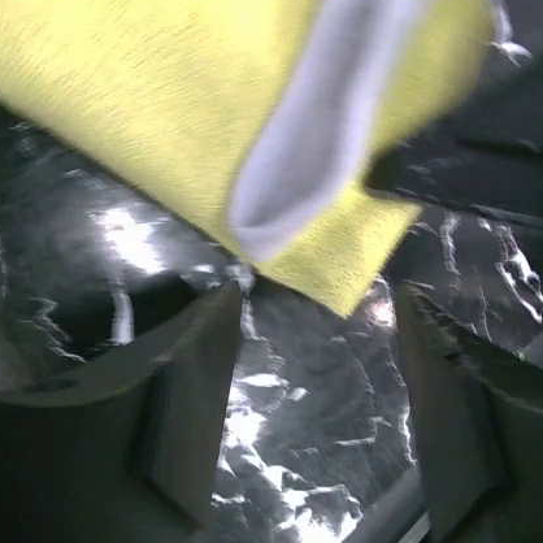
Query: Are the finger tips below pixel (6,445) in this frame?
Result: No
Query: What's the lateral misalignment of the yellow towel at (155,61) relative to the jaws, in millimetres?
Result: Left by 50 millimetres
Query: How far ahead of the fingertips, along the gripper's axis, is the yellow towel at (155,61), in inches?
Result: 2 inches
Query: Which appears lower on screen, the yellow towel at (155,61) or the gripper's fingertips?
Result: The gripper's fingertips
